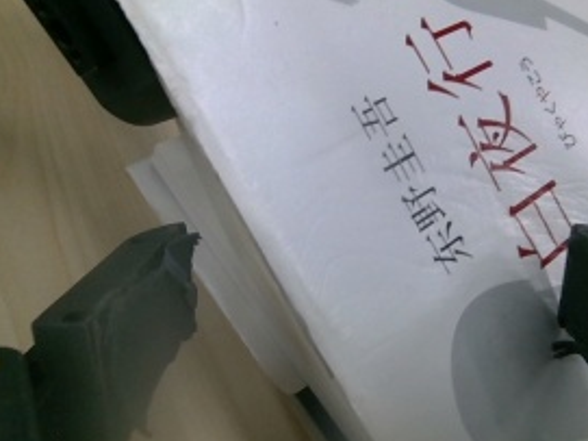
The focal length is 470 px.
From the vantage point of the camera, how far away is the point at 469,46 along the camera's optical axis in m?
0.104

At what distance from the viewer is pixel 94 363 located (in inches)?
2.46

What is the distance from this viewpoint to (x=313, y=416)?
0.132 m

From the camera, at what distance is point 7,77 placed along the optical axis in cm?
19.2

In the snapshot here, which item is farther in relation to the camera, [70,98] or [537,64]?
[70,98]

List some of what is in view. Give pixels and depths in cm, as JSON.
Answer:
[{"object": "cover", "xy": [417, 124], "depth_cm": 9.6}]

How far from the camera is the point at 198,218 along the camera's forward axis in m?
0.165

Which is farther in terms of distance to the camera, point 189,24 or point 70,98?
point 70,98

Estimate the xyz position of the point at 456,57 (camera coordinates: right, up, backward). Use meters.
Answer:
(0.036, 0.036, -0.102)

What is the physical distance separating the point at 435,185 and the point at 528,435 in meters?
0.055

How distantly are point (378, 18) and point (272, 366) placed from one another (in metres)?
0.098

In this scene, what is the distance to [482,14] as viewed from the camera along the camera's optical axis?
106 millimetres

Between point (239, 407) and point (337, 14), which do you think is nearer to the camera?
point (337, 14)

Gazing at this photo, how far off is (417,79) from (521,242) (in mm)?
41

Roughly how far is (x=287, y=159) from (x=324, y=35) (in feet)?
0.090

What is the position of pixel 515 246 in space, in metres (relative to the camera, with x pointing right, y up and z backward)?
(0.048, -0.006, -0.098)

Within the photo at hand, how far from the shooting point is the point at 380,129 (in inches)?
3.69

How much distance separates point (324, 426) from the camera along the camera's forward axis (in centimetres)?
13.1
